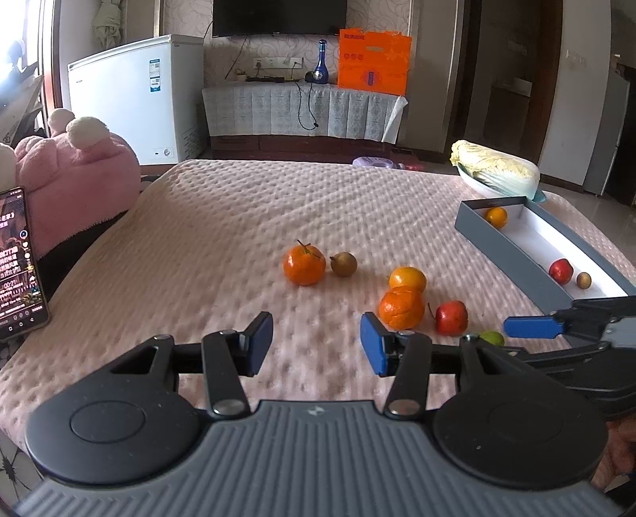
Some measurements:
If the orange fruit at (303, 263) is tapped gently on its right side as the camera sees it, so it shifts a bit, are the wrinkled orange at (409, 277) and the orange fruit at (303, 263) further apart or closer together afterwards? further apart
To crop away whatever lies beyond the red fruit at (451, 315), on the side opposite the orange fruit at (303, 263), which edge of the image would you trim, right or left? right
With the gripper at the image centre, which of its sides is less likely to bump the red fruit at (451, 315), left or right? left
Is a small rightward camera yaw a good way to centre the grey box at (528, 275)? yes
